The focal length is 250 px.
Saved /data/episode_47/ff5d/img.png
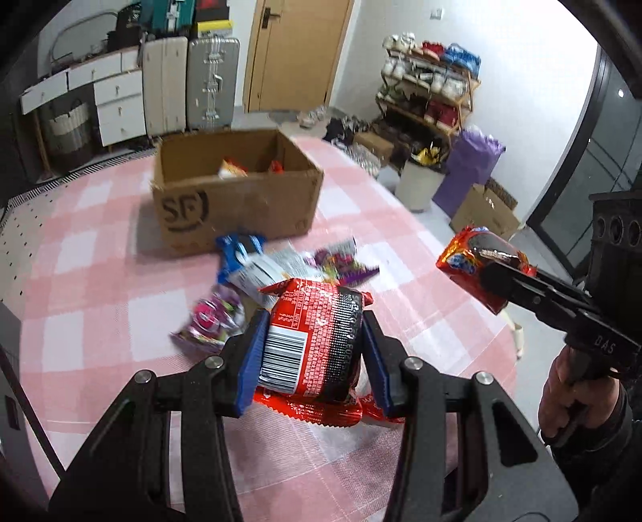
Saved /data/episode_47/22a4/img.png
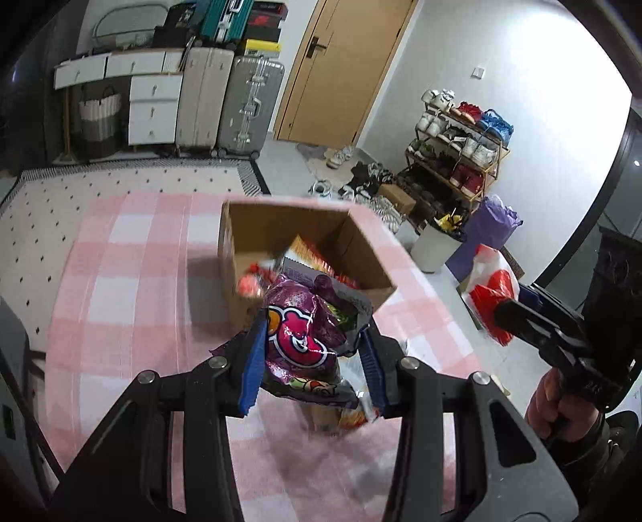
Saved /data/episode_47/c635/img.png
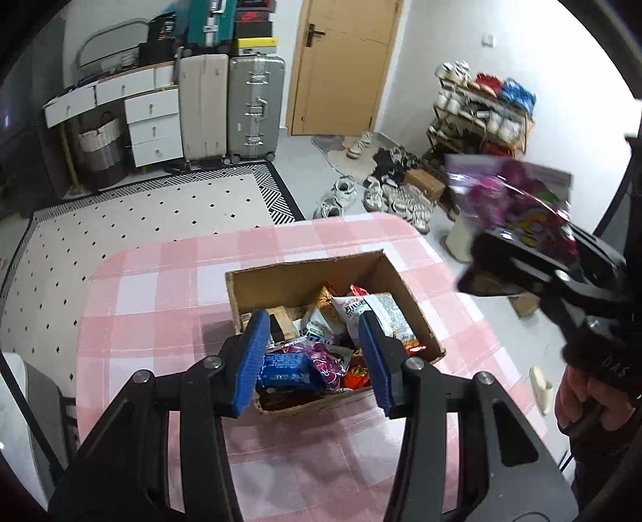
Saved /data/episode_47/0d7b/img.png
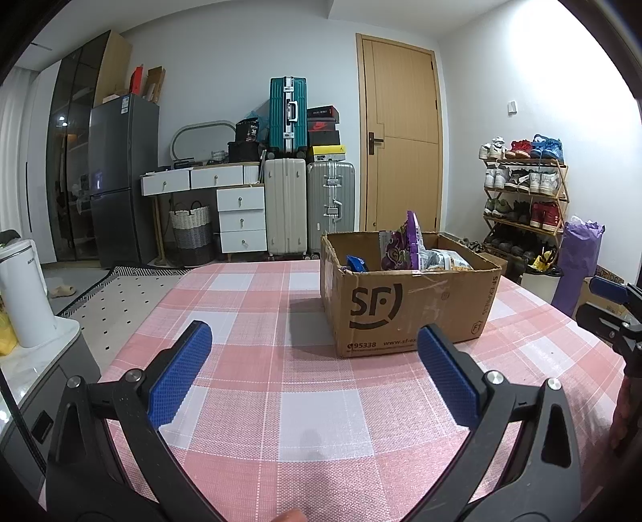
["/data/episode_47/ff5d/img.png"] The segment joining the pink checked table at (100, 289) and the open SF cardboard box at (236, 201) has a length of 9.5 in.
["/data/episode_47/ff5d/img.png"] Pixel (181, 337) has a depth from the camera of 9.2 in.
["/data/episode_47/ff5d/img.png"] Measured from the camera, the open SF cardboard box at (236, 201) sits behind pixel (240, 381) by 8.8 in.
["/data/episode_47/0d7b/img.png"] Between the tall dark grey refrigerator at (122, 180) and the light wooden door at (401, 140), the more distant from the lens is the light wooden door.
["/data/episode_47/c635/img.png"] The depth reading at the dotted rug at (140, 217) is 55.5 in.
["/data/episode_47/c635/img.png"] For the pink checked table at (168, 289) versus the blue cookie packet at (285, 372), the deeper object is the pink checked table.
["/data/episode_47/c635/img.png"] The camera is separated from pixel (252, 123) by 62.4 in.
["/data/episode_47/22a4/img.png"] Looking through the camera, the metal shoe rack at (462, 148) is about 70.4 in away.
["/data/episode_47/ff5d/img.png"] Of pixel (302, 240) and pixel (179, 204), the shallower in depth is pixel (179, 204).
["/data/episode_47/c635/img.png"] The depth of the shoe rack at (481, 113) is 56.0 in.
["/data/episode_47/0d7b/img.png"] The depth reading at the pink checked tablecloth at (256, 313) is 16.1 in.
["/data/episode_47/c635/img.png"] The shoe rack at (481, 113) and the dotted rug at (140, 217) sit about 109.2 in from each other.
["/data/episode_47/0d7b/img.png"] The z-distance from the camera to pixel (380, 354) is 11.2 in.
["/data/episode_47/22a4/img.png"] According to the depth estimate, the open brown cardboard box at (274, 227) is 18.5 in from the camera.
